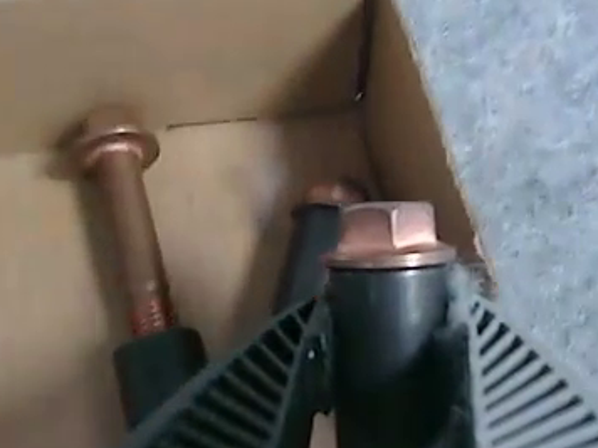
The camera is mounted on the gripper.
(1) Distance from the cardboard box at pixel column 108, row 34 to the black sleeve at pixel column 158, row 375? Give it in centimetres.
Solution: The vector from the black sleeve at pixel column 158, row 375 to the cardboard box at pixel column 108, row 34 has a length of 8 cm.
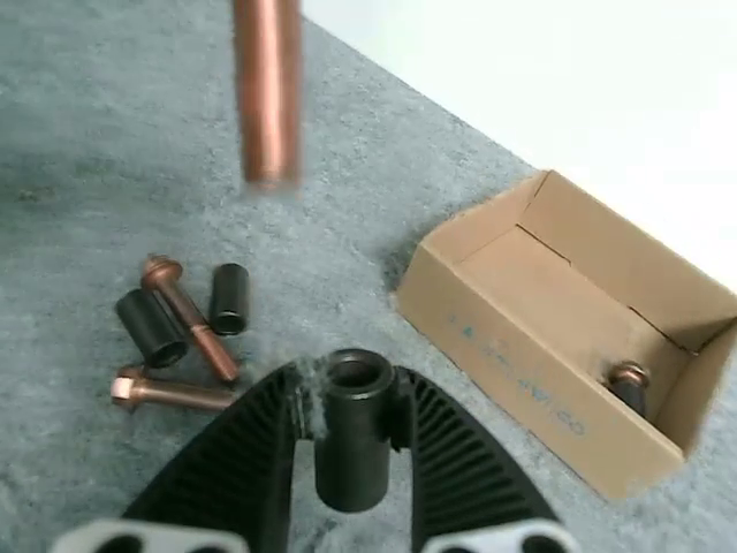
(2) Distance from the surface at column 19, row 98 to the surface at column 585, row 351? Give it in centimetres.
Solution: The vector from the surface at column 585, row 351 to the surface at column 19, row 98 has a length of 39 cm.
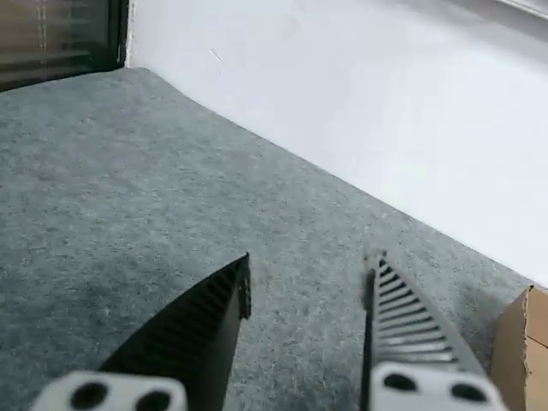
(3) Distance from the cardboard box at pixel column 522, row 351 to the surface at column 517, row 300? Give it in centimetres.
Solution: The vector from the surface at column 517, row 300 to the cardboard box at pixel column 522, row 351 has a length of 7 cm.
